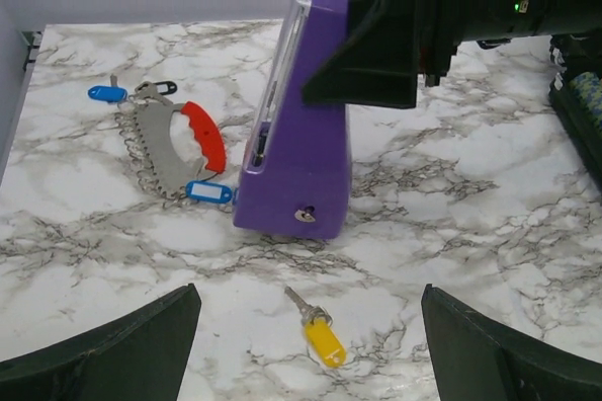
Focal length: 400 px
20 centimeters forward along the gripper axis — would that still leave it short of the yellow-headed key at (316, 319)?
no
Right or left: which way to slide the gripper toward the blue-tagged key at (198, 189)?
left
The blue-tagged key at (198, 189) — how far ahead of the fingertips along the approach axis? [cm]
23.7
